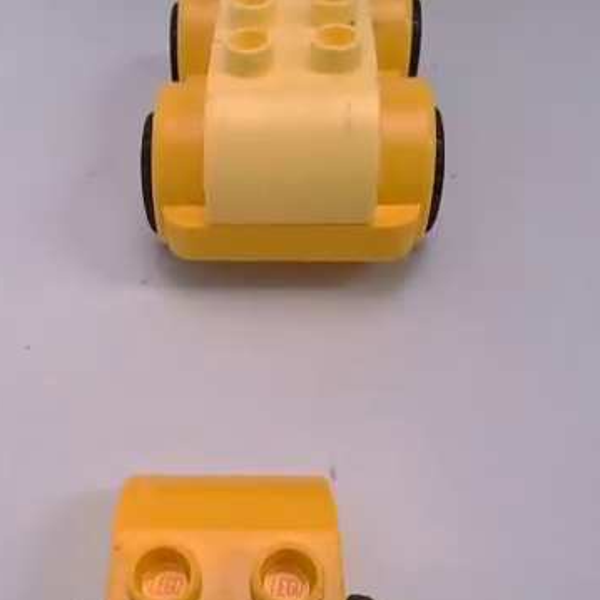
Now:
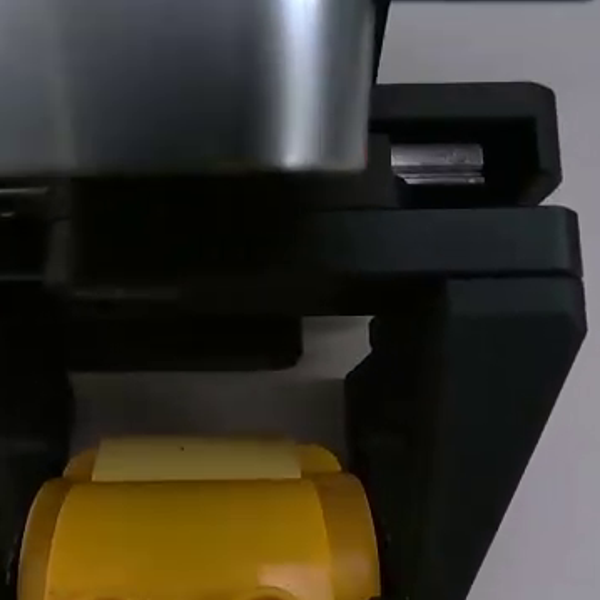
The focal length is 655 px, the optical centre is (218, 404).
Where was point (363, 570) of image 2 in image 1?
moved
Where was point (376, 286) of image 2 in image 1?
out of view
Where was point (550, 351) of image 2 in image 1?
out of view
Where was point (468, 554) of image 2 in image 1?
moved
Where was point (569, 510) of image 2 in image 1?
out of view
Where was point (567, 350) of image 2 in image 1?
moved
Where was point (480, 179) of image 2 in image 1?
out of view
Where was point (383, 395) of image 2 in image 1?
out of view
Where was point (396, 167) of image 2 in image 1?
out of view
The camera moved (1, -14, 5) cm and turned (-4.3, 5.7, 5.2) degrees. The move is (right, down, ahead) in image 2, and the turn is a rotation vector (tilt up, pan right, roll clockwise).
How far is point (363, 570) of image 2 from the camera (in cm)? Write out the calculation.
In image 1: it moved, so can't triangulate
Depth: about 8.8 cm
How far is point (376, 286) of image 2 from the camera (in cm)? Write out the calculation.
In image 1: out of view, so can't triangulate
Depth: about 8.6 cm
